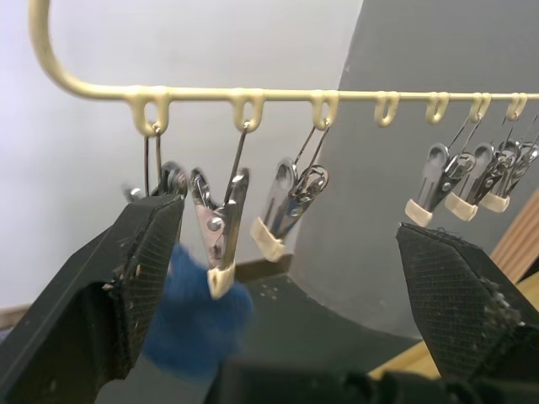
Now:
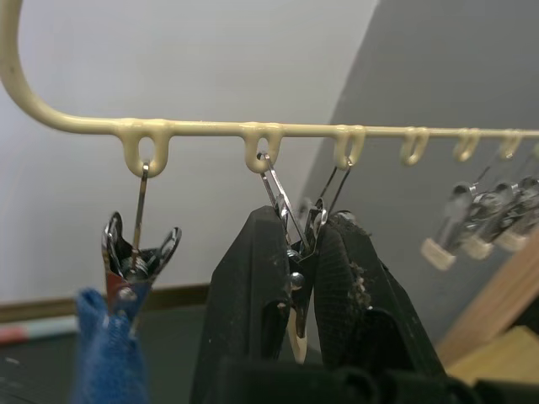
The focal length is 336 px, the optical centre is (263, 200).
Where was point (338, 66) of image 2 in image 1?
[336, 39]
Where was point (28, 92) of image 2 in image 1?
moved
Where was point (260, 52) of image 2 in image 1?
[257, 36]
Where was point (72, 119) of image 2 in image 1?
moved
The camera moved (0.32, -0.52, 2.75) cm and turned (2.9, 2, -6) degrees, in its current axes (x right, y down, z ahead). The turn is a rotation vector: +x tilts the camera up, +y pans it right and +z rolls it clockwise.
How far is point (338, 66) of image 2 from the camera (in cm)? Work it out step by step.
Match in image 1: (336, 39)
Lens distortion: small
With the camera's turn undone = (336, 39) rotated by (-2.9, -2, 6) degrees = (337, 68)
Shift in y = 68 - 66 = 2 px, too small to triangulate
Estimated depth ≈ 73.0 cm
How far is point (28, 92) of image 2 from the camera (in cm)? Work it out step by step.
Match in image 1: it moved, so can't triangulate
Estimated depth ≈ 8.2 cm
